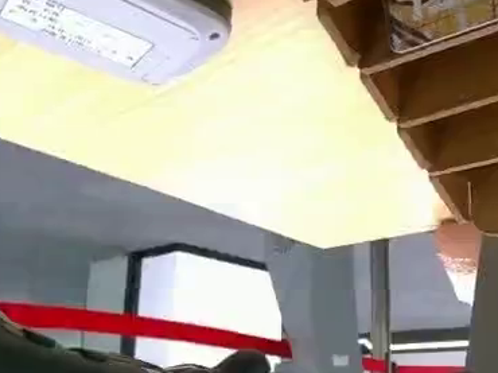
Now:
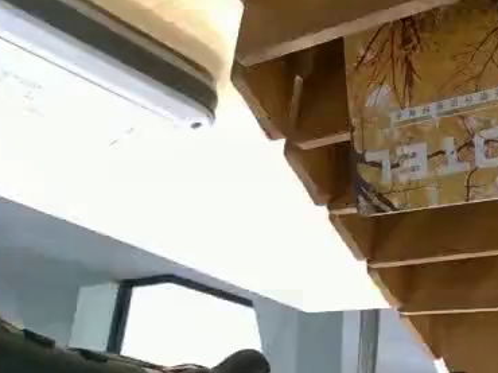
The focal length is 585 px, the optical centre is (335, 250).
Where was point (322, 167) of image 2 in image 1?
[351, 27]
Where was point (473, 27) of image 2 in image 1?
out of view
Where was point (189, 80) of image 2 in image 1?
out of view
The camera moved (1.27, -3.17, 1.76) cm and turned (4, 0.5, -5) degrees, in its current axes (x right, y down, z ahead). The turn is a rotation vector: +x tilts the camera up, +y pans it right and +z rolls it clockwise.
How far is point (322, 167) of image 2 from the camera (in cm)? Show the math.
Same point in image 1: (351, 27)
Lens distortion: small
Corrected for the turn = (351, 27) rotated by (-4, -0.5, 5) degrees = (363, 75)
Disparity in y = 75 - 167 = -92 px
Pixels from centre = 75 - 250 = -175 px
Depth = (focal length * move down - pixels from centre * move ahead) / disparity = (585 * (-3.17) - (-175) * 1.76) / (-92) = (-1854.45 - (-308)) / (-92) = -1546.45 / (-92) = 16.8 cm
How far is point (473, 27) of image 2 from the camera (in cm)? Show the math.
Same point in image 1: out of view, so can't triangulate
Depth ~ 12.5 cm
